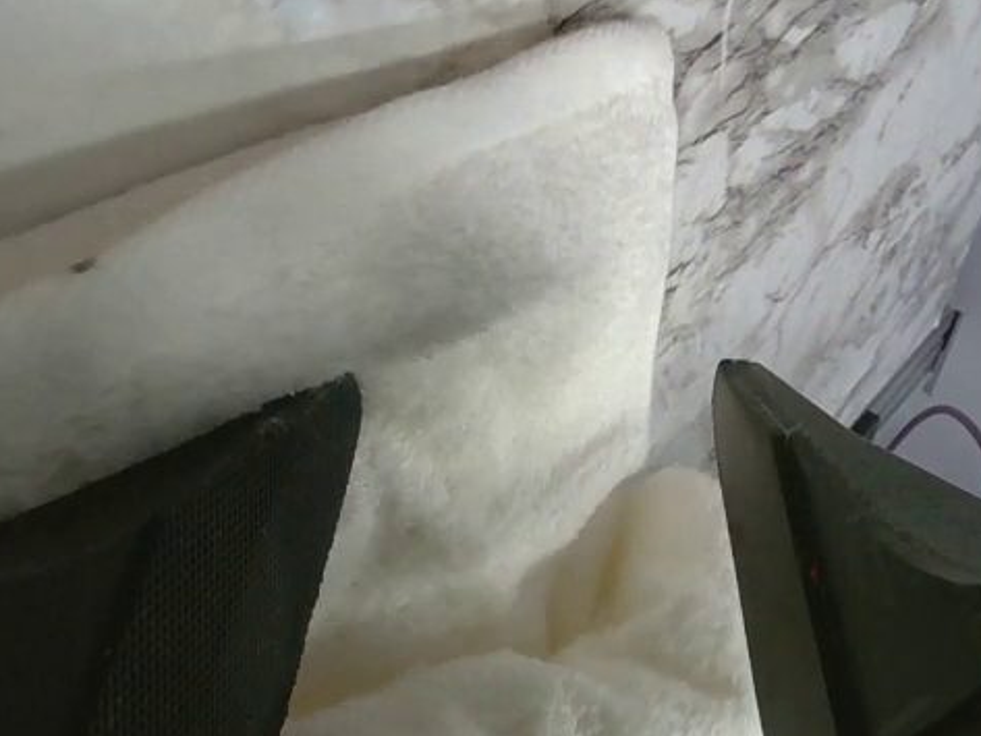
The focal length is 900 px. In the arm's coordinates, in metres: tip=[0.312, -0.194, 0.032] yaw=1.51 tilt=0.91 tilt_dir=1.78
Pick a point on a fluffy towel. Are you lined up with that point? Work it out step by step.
Fluffy towel: pixel (417, 247)
Going straight down, the gripper lands at: (463, 343)
Gap right in the image: about -0.008 m
Gap up in the image: about 0.025 m
Image right, in the arm's axes = (cos(yaw), sin(yaw)) = (cos(1.51), sin(1.51)) = (0.061, 0.998)
Image up, in the arm's axes = (-sin(yaw), cos(yaw)) = (-0.998, 0.061)
Move = gap right * image right + gap up * image up = -0.008 * (0.061, 0.998) + 0.025 * (-0.998, 0.061) = (-0.025, -0.006) m
Target = tip + move = (0.312, -0.194) + (-0.025, -0.006) = (0.287, -0.200) m
Length of the move = sqrt((-0.025)^2 + (-0.006)^2) = 0.026 m
Lined up (within 0.02 m)? 0.026 >= 0.02, so no
